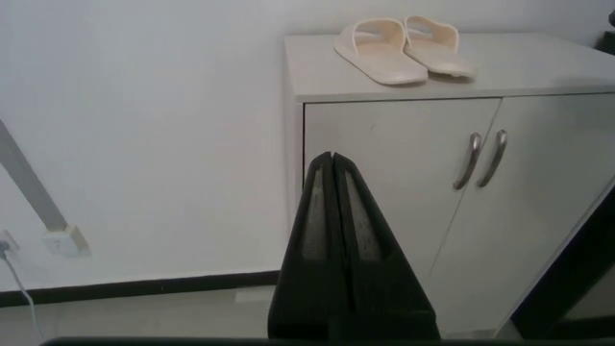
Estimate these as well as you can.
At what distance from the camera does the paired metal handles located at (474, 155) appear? Approximately 47 cm
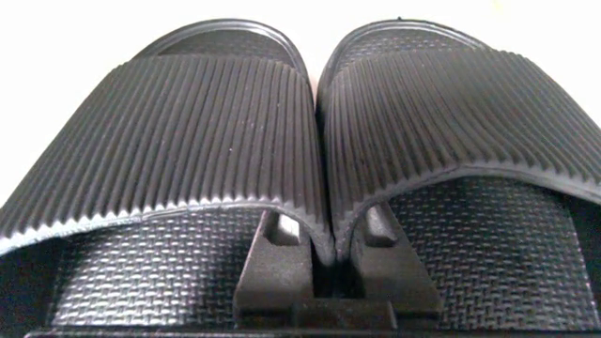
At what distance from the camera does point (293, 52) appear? Approximately 16 cm
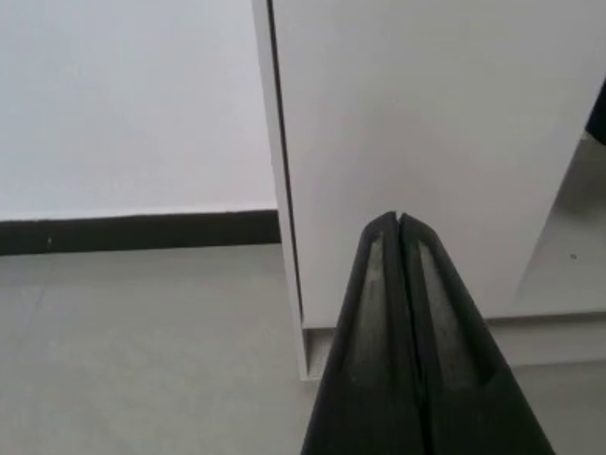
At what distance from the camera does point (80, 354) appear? Approximately 81 cm
